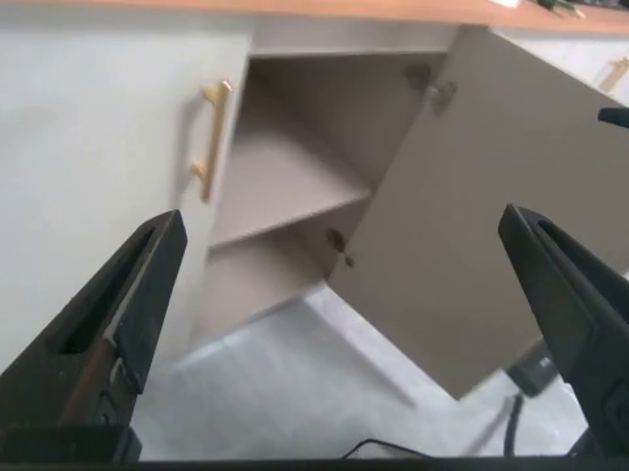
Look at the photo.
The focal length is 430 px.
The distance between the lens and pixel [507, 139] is 26.2 inches.
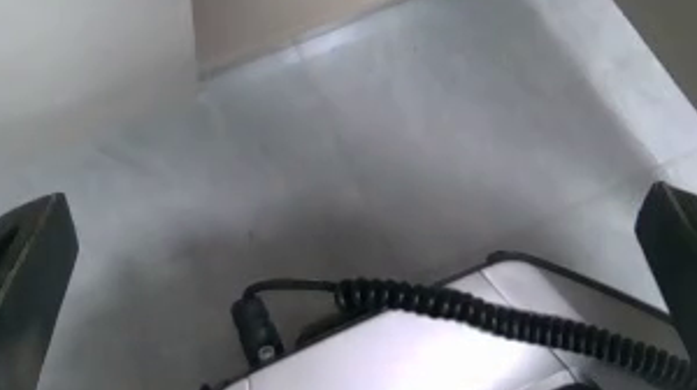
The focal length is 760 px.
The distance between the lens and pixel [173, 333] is 27.6 inches.
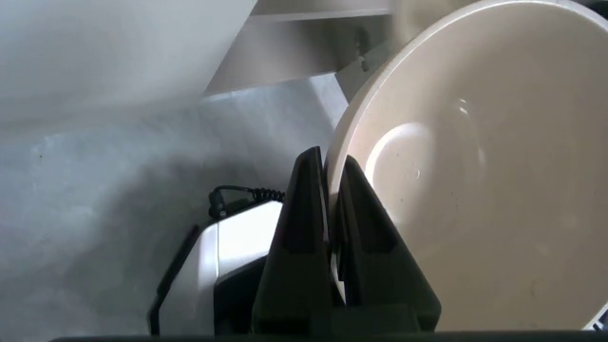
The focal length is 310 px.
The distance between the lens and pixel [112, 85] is 15.5 inches.
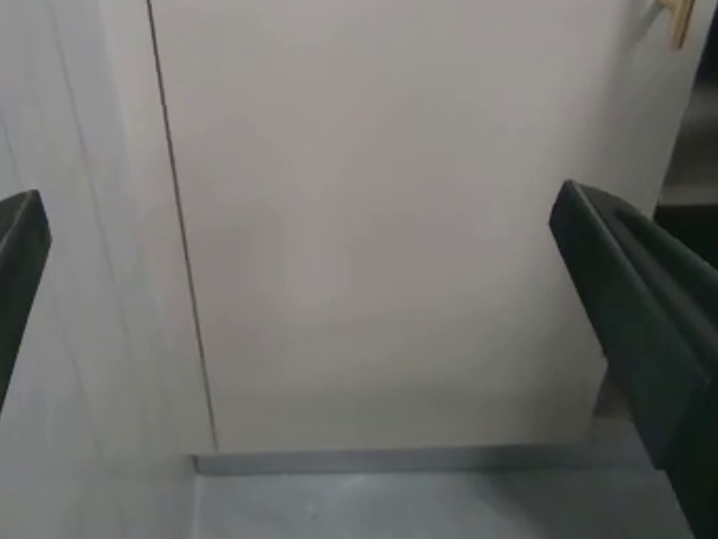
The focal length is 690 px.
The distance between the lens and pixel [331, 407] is 29.6 inches.
